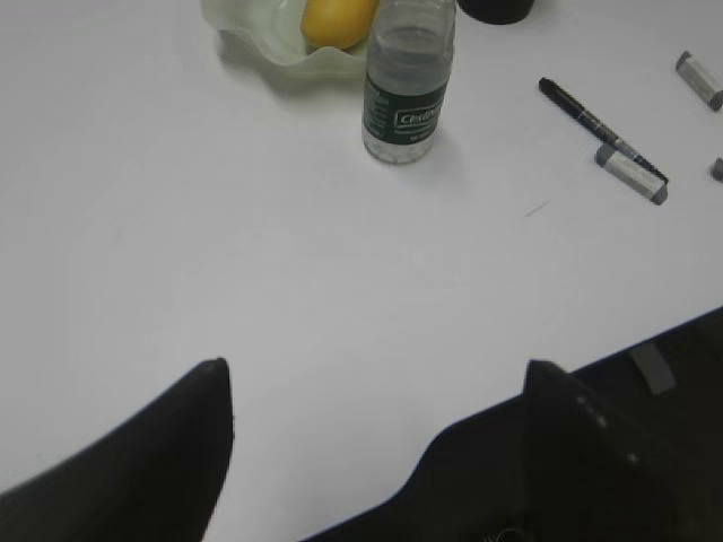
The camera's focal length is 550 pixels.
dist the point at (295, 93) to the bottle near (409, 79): 14 cm
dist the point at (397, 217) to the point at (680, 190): 24 cm
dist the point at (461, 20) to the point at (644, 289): 30 cm
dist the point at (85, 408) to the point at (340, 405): 15 cm
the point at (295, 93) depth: 48 cm
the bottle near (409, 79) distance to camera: 37 cm
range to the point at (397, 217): 42 cm
